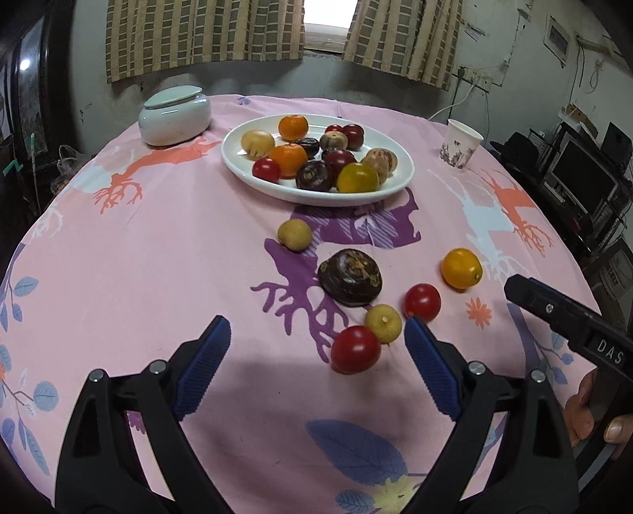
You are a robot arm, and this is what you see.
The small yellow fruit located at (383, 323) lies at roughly 15.3 cm from the camera.
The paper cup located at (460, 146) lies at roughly 33.6 cm from the camera.
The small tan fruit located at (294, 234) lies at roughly 19.8 cm from the camera.
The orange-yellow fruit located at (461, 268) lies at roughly 18.8 cm from the camera.
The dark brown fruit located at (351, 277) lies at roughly 16.9 cm from the camera.
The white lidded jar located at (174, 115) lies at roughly 29.1 cm from the camera.
